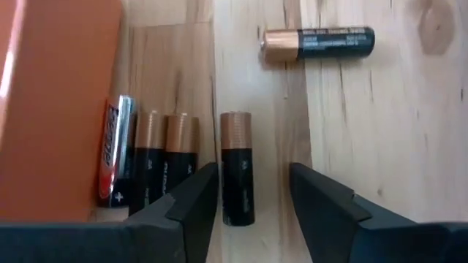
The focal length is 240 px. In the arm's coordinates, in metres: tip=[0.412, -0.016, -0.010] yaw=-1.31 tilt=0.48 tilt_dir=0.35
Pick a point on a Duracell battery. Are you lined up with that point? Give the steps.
Duracell battery: at (236, 120)
Where the gripper would land: (257, 174)
Offset right in the picture ≈ -0.009 m
Offset up in the picture ≈ 0.023 m
Picture right, in the arm's axes = (cos(yaw), sin(yaw)) = (cos(-1.31), sin(-1.31)) = (0.258, -0.966)
Picture up, in the arm's axes = (-sin(yaw), cos(yaw)) = (0.966, 0.258)
Move = offset right · picture right + offset up · picture up = -0.009 · (0.258, -0.966) + 0.023 · (0.966, 0.258) = (0.020, 0.015) m
New position = tip + move = (0.412, -0.016) + (0.020, 0.015) = (0.432, -0.001) m
Distance to move = √(0.020² + 0.015²) = 0.025 m
Lined up (within 0.02 m)? 0.025 ≥ 0.02, so no
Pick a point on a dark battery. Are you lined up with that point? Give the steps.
Dark battery: at (180, 155)
Where the gripper would land: (257, 174)
Offset right in the picture ≈ -0.032 m
Offset up in the picture ≈ 0.008 m
Picture right, in the arm's axes = (cos(yaw), sin(yaw)) = (cos(-1.31), sin(-1.31)) = (0.258, -0.966)
Picture up, in the arm's axes = (-sin(yaw), cos(yaw)) = (0.966, 0.258)
Move = offset right · picture right + offset up · picture up = -0.032 · (0.258, -0.966) + 0.008 · (0.966, 0.258) = (-0.001, 0.033) m
New position = tip + move = (0.412, -0.016) + (-0.001, 0.033) = (0.411, 0.017) m
Distance to move = √((-0.001)² + 0.033²) = 0.033 m
Lined up (within 0.02 m)? 0.033 ≥ 0.02, so no
